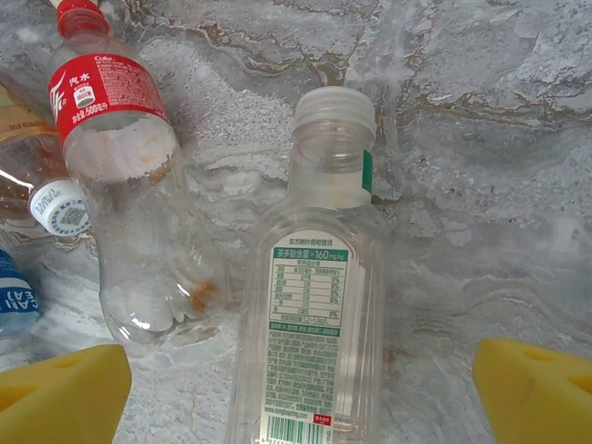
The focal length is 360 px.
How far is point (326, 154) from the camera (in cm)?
16.1
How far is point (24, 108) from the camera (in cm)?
22.5
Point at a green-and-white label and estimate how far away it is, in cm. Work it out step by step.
Location: (311, 259)
Edge pixels: (268, 335), (339, 340)
Apparent size = √((339 - 268)² + (340 - 335)²) = 71 px
Physical size ≈ 2.6 cm
Distance from the camera = focal length · physical size / apparent size = 360 · 2.6 / 71 = 13.2 cm
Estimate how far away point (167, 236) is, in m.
0.207
